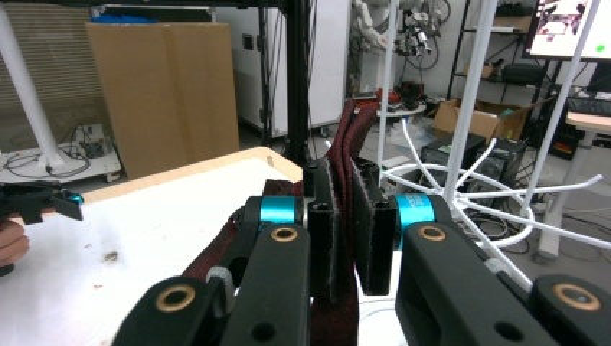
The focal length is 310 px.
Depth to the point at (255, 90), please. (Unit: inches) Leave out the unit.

93

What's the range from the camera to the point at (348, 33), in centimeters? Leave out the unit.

250

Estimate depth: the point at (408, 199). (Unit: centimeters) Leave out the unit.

9

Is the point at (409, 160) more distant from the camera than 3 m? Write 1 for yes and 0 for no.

0

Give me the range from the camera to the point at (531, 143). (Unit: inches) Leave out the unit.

94

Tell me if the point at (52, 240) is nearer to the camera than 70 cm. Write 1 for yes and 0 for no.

1

